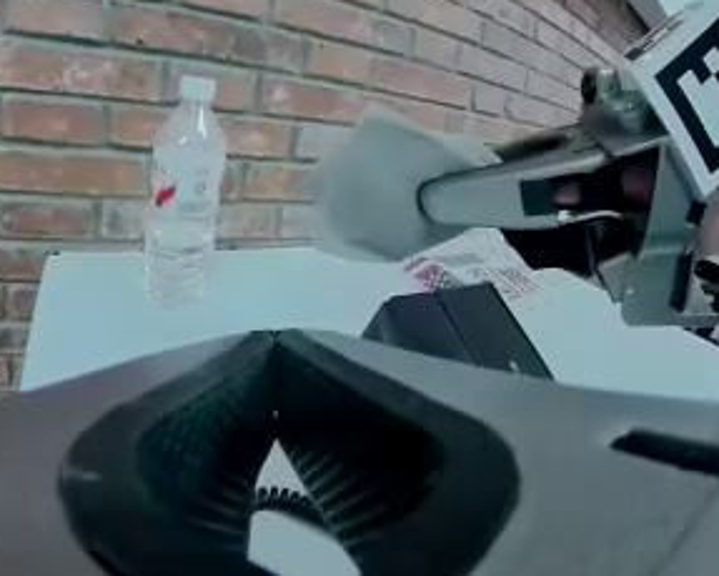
How far does the camera sit from point column 452, row 219 (inches)?
8.7
How far does the camera sit from point column 467, row 239 (inches)?
26.2
How far does the camera sit from point column 316, row 81 (inches)?
17.7
How far does the camera sit from point column 602, row 234 (inches)?
8.0
How far does the camera sit from point column 73, row 96 (inches)?
11.3
